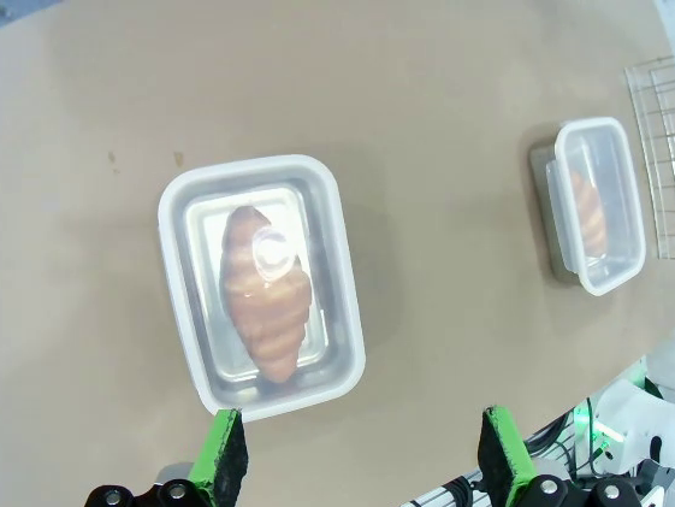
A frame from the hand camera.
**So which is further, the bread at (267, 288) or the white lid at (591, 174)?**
the white lid

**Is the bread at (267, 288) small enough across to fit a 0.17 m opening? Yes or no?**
yes

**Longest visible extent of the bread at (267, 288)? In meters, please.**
0.134 m

